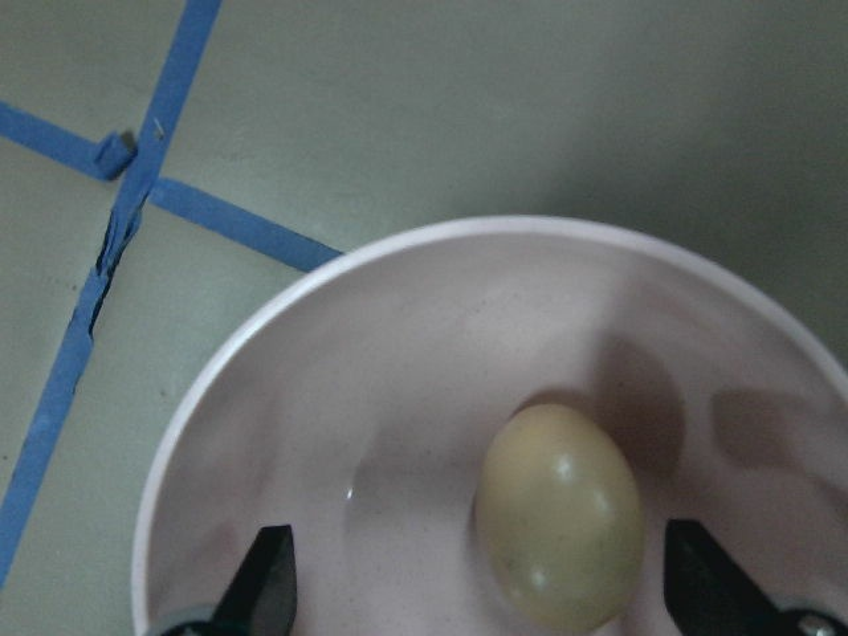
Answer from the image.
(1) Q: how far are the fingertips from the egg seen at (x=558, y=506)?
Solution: 28 millimetres
